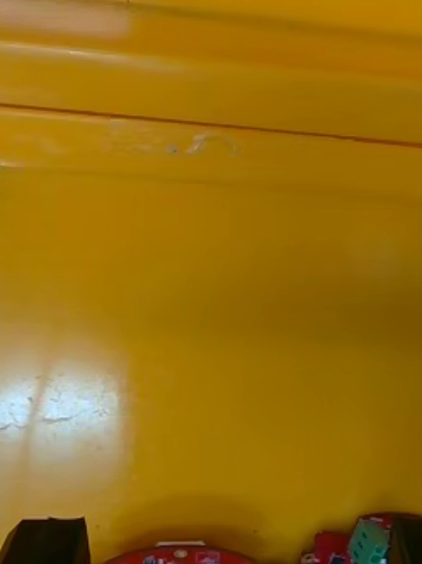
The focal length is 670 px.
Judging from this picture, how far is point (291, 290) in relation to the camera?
250 mm

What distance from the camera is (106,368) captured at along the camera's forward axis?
0.862 ft

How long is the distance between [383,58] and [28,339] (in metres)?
0.16

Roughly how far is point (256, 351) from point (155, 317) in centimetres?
4.1

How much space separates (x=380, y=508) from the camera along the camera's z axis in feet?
0.99

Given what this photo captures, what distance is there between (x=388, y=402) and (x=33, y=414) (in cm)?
14.3

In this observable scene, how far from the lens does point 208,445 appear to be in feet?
0.93

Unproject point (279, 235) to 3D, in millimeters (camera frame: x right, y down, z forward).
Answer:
(25, -17, 240)

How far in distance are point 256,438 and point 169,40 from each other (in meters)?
0.17

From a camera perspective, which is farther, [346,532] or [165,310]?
[346,532]

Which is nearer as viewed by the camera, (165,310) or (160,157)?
(160,157)

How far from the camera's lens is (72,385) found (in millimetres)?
266

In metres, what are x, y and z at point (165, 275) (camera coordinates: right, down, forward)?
(-0.016, -0.003, 0.245)

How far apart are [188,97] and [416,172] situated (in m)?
0.06

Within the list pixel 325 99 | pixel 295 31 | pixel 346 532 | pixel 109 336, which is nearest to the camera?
pixel 325 99

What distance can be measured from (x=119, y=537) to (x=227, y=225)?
0.504 feet

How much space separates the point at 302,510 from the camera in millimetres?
301

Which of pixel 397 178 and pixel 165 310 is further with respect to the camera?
pixel 165 310

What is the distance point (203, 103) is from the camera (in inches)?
6.09

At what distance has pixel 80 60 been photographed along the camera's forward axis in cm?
14.9

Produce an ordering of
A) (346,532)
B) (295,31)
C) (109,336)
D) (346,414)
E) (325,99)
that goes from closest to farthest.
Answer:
(325,99), (295,31), (109,336), (346,414), (346,532)

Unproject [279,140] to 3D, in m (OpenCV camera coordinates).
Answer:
(0.017, -0.034, 0.159)

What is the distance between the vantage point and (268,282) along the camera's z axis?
248 mm
